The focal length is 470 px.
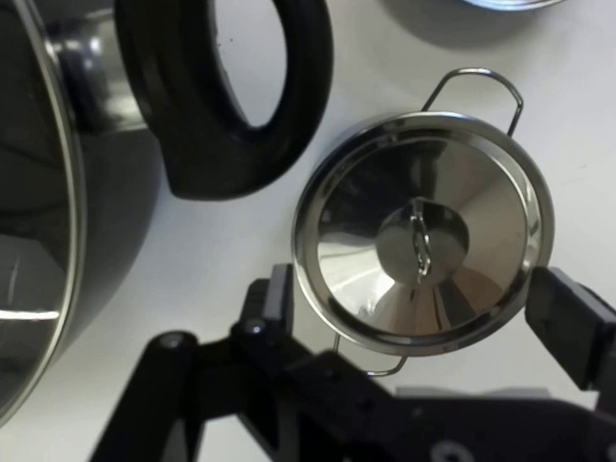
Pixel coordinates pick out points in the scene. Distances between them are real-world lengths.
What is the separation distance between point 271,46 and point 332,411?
0.609 ft

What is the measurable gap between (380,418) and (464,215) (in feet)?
0.352

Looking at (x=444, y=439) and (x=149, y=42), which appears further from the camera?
(x=149, y=42)

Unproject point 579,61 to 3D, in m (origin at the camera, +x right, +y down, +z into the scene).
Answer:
(0.127, -0.079, 0.217)

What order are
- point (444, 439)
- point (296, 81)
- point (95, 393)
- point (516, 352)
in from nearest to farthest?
point (444, 439), point (296, 81), point (516, 352), point (95, 393)

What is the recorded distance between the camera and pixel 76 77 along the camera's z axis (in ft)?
0.458

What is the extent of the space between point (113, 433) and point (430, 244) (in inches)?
5.03

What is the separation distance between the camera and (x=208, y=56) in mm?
131

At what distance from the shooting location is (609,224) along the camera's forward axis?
0.241m

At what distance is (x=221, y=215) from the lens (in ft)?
0.830

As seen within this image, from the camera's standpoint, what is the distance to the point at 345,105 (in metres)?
0.230

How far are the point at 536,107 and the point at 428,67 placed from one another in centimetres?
5.6

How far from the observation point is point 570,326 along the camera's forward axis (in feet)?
0.444

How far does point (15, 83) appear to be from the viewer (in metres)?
0.231

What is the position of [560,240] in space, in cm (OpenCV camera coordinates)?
(13.4, 0.5, 24.5)

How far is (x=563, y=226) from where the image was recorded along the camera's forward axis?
0.796 feet

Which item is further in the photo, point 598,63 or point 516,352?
point 516,352

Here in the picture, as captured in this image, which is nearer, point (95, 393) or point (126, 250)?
point (126, 250)

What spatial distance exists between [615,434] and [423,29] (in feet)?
0.626

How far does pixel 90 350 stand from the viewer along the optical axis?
11.19 inches

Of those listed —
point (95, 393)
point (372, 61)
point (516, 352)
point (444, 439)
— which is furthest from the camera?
point (95, 393)

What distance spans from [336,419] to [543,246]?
118 mm

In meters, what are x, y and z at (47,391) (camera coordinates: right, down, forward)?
(-0.160, 0.099, 0.295)
